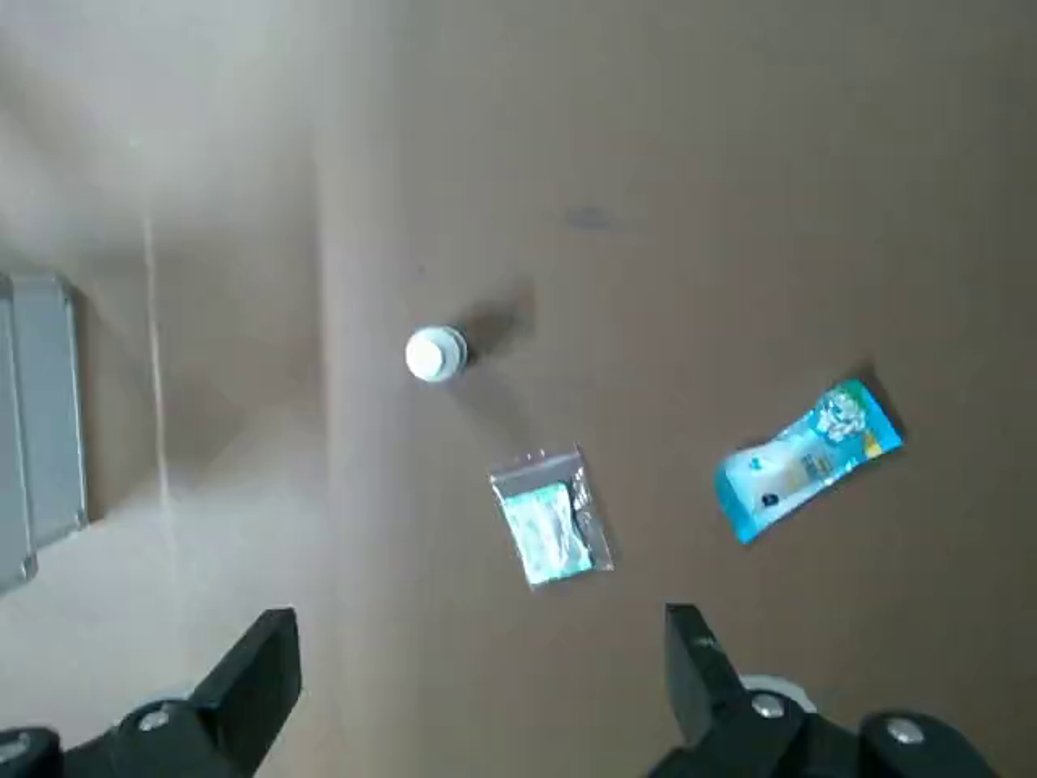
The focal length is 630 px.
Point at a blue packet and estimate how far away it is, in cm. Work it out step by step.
Pixel: (765, 482)
Endpoints: (722, 507), (880, 408)
Apparent span = √((880 − 722)² + (507 − 408)²) = 186 px
Actual span ≈ 16.9 cm
Depth = focal length × actual span / apparent span = 630 × 16.9 / 186 = 57.2 cm
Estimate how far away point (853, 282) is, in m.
0.570
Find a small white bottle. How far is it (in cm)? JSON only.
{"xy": [438, 349], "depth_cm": 49.9}
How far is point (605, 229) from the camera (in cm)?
57.4
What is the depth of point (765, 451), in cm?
58.6
